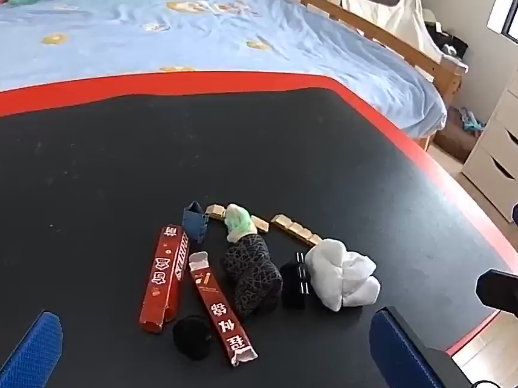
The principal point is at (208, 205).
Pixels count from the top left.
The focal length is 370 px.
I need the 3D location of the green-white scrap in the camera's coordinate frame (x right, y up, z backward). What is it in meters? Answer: (0.020, -0.010, -0.319)
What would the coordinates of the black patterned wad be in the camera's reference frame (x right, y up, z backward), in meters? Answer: (0.026, -0.047, -0.263)
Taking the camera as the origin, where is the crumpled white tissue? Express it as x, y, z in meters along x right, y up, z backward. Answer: (0.101, -0.052, -0.279)
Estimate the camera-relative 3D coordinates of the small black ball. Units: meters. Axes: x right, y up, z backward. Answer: (-0.016, -0.084, -0.240)
